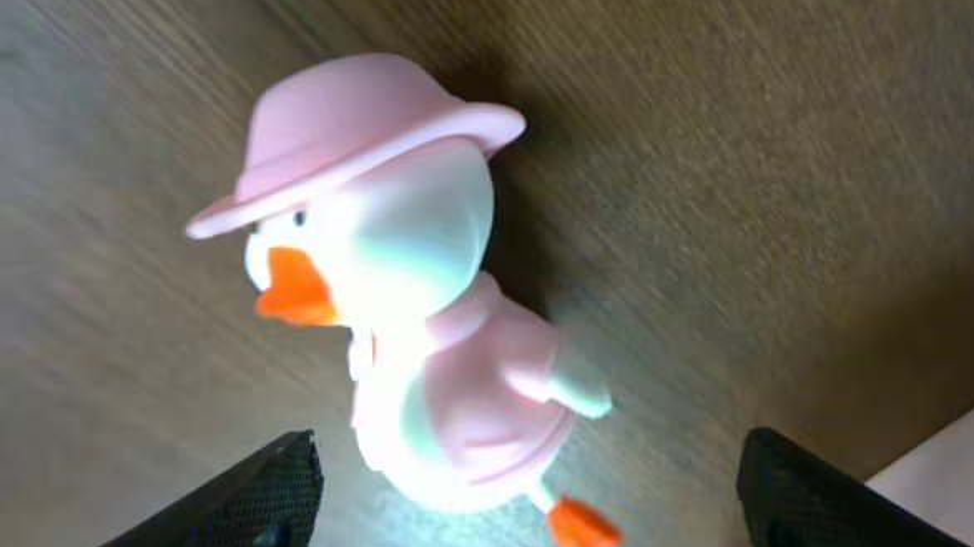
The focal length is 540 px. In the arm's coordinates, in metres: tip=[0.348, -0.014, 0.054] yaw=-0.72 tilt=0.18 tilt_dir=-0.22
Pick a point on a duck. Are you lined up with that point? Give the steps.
Duck: pixel (363, 195)
Spot straight below the gripper: (511, 378)
Gap right in the image ≈ -0.026 m
Gap up in the image ≈ 0.044 m
Image right, in the arm's axes = (cos(yaw), sin(yaw)) = (cos(-0.72), sin(-0.72)) = (0.752, -0.659)
Image up, in the arm's axes = (-sin(yaw), cos(yaw)) = (0.659, 0.752)
Move = gap right × image right + gap up × image up = -0.026 × (0.752, -0.659) + 0.044 × (0.659, 0.752) = (0.009, 0.050) m
Goal = tip + move = (0.348, -0.014) + (0.009, 0.050) = (0.357, 0.036) m
Length of the move = √(0.009² + 0.050²) = 0.051 m
Lined up (within 0.02 m)? 0.051 ≥ 0.02, so no
